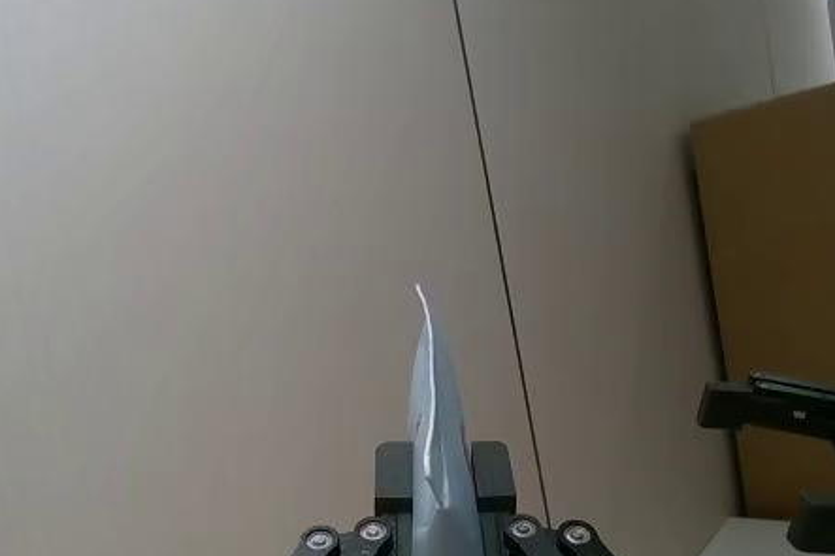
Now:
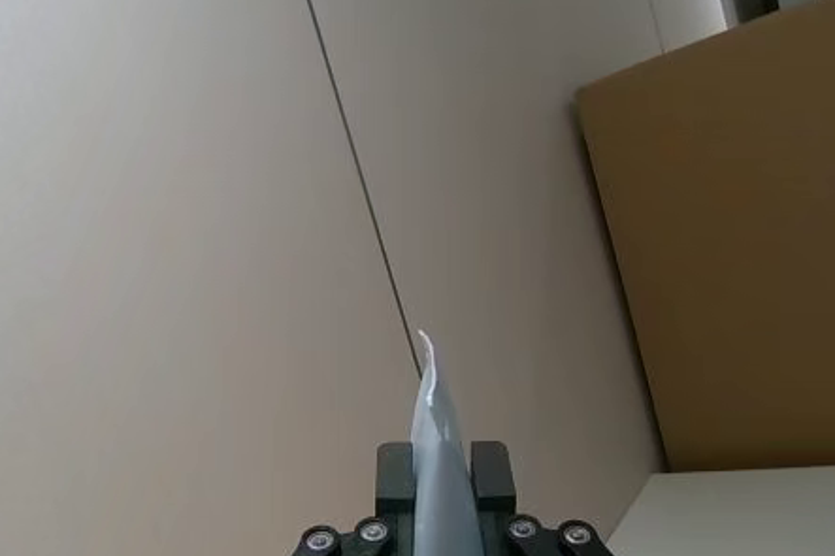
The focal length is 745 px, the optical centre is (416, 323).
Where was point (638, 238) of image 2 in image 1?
[738, 280]
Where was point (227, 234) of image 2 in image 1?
[365, 238]
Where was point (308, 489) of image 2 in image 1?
hidden
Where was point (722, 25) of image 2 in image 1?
[834, 75]
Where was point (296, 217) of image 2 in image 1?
[427, 228]
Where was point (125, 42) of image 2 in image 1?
[294, 45]
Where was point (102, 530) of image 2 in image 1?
[232, 512]
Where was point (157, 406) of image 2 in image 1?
[290, 398]
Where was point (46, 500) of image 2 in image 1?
[187, 477]
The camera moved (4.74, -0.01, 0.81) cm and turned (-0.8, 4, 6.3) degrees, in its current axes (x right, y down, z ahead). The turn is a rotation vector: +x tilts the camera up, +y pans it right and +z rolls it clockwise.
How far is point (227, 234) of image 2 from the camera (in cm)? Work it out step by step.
Same point in image 1: (365, 238)
Lens distortion: small
Corrected for the turn = (365, 238) rotated by (0.8, -4, -6.3) degrees = (303, 236)
Shift in x = 303 - 227 = 76 px
Pixels from centre = 303 - 416 = -113 px
Depth = (focal length * move right - pixels from centre * move ahead) / shift = (745 * 4.74 - (-113) * 0.81) / 76 = (3531.3 - (-91.53)) / 76 = 3622.83 / 76 = 47.7 cm
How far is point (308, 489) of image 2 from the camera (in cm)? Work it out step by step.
Same point in image 1: hidden, so can't triangulate
Depth ≈ 49.6 cm
